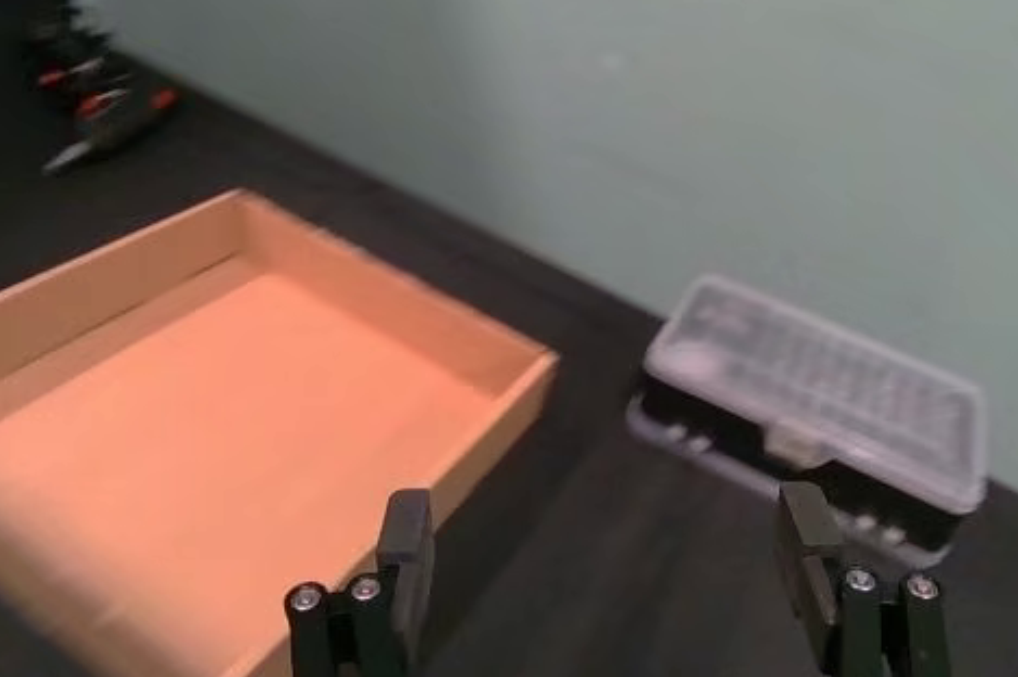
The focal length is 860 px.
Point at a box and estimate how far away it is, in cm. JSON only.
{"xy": [168, 430], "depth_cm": 36.4}
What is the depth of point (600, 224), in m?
0.839
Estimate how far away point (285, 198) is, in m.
0.540
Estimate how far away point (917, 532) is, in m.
0.375
